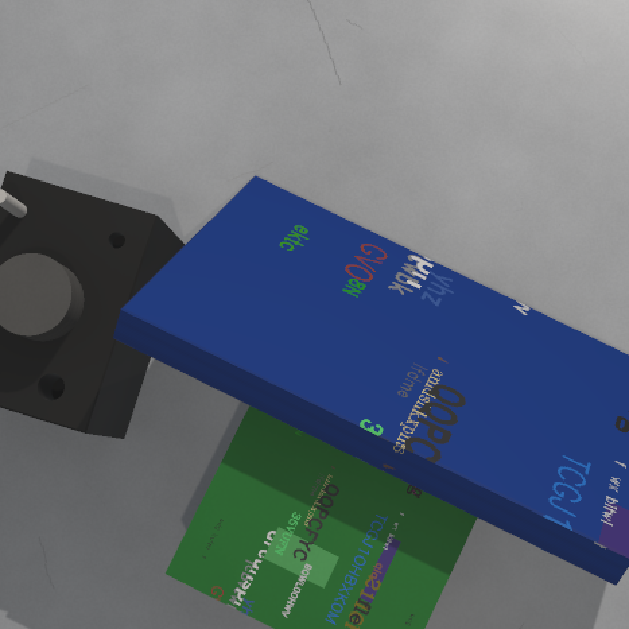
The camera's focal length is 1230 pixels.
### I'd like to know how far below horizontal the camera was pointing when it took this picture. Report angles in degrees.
81 deg

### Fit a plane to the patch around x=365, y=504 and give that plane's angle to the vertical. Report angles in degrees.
90 deg

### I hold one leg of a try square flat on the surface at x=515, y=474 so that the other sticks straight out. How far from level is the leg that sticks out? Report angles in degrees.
41 deg

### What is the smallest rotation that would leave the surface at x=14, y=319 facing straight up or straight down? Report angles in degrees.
0 deg

